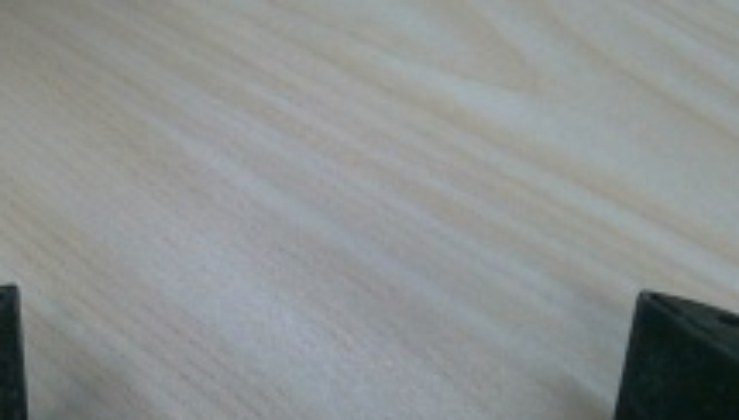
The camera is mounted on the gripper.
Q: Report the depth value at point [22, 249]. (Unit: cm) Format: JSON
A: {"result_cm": 11.1}
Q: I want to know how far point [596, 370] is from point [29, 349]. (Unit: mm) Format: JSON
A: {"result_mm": 83}
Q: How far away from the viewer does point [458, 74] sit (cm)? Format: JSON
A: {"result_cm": 14.3}
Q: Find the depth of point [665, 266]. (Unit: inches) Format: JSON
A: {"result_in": 4.9}
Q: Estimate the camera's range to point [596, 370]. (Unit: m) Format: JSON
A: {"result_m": 0.114}
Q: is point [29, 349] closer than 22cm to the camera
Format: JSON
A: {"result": true}
